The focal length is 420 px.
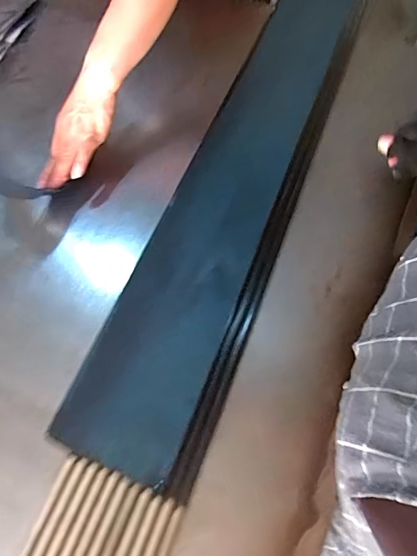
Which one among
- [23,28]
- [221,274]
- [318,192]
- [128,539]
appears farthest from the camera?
[23,28]

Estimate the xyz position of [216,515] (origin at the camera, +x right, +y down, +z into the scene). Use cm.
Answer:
(0.9, 26.8, 46.9)

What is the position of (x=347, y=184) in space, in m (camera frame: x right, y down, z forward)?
(0.201, -0.134, 0.615)

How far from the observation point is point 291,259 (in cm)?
56.2

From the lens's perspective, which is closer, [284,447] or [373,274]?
[284,447]

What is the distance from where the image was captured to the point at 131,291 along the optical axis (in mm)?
544

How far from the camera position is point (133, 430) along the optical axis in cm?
48.4

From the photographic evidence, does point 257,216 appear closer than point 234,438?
No

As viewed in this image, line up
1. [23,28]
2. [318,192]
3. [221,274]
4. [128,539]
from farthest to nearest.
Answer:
[23,28] > [318,192] > [221,274] > [128,539]

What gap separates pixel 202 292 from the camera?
1.769ft

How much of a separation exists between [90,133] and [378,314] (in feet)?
1.403

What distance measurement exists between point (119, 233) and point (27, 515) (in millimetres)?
355

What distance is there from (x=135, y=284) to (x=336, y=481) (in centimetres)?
33.3

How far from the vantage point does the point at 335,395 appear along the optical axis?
502 millimetres

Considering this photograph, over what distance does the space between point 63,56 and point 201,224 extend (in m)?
0.413

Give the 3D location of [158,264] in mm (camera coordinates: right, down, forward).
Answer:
(-66, -17, 552)

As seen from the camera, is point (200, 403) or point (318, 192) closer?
point (200, 403)

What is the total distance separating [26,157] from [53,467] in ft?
1.481

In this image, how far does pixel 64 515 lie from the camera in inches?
17.82

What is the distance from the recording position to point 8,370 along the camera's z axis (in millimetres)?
518

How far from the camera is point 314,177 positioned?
607mm

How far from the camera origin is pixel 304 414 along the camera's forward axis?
49.7 centimetres

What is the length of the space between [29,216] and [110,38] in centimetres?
26.6
